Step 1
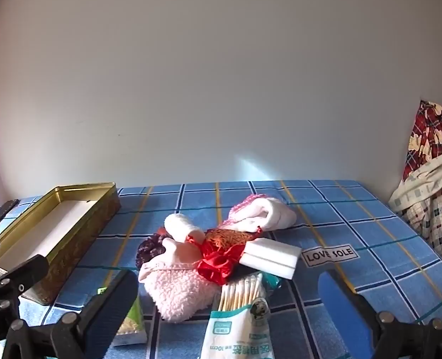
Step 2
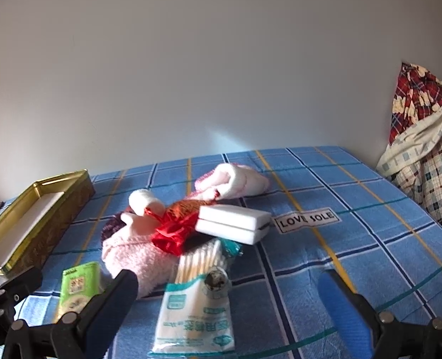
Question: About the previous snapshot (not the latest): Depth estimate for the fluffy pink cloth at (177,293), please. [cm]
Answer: 18.9

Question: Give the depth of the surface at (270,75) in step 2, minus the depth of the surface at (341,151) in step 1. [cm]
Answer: -6.8

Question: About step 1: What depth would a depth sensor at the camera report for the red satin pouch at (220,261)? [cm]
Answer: 21.2

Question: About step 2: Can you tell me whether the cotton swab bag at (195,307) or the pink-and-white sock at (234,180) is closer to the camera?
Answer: cotton swab bag

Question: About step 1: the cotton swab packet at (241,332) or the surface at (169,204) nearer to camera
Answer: cotton swab packet at (241,332)

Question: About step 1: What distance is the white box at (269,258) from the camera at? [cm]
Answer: 20.2

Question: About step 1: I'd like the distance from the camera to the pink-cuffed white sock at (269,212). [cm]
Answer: 27.6

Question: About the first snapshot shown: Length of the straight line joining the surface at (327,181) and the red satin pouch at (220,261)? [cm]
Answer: 42.9

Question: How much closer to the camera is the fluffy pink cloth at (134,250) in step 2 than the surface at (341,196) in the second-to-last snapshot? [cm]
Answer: 25.0

